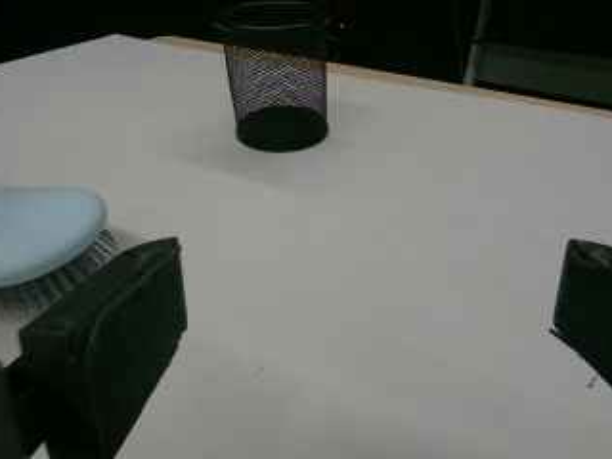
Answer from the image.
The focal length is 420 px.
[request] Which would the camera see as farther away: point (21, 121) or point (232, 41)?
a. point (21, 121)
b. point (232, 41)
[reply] a
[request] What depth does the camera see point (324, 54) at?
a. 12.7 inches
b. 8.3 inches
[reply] a
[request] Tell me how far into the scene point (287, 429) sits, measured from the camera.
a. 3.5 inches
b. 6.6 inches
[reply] b
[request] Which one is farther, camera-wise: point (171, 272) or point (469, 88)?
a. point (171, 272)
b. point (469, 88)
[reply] b
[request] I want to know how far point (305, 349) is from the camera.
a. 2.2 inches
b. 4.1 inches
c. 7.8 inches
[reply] c
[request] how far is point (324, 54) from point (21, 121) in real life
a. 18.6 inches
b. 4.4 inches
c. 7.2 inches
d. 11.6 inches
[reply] d
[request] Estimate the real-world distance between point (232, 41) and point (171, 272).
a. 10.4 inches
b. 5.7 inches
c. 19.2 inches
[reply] a
